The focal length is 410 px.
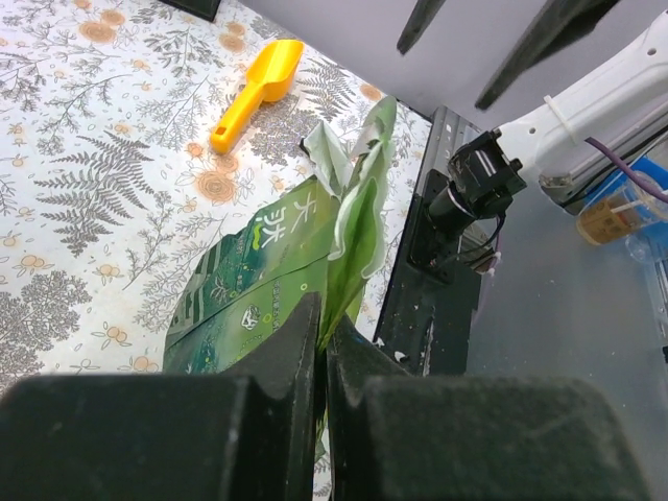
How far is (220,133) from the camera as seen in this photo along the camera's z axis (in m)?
0.490

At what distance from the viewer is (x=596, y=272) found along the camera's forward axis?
712 mm

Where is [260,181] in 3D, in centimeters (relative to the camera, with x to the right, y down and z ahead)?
(-8.0, -9.0, 50.1)

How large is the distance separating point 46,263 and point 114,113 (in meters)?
0.201

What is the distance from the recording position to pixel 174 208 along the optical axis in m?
0.434

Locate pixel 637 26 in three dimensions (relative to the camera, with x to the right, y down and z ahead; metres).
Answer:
(0.463, -0.338, 0.602)

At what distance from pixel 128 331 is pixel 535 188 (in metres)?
0.732

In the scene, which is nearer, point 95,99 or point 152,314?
point 152,314

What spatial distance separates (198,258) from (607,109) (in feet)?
1.403

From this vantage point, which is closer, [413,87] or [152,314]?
[152,314]

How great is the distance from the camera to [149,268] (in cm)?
39.0

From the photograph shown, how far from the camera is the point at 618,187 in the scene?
704mm

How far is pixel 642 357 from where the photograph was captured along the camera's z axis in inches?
25.40

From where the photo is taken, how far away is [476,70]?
2.320 ft

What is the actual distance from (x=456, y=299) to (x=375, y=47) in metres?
0.467

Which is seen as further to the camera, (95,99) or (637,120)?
(637,120)

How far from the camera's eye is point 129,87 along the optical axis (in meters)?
0.491

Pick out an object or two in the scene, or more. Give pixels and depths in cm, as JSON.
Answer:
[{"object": "scoop", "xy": [256, 92], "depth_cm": 51.9}]
